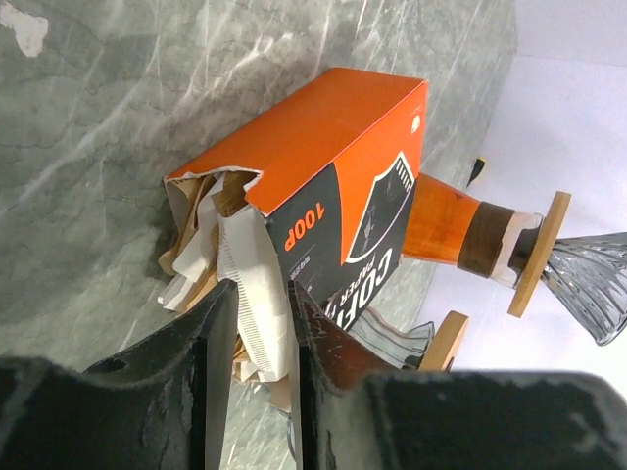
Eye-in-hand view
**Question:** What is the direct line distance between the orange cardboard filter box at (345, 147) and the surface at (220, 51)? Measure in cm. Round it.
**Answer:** Around 6 centimetres

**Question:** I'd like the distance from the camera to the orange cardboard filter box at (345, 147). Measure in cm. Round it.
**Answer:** Around 17 centimetres

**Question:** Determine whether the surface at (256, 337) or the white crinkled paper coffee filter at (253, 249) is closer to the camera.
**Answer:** The white crinkled paper coffee filter at (253, 249)

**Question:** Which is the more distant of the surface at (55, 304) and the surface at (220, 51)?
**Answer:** The surface at (220, 51)

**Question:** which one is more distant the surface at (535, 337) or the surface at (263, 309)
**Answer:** The surface at (535, 337)

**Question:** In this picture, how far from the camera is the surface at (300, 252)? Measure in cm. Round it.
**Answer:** Around 16 centimetres

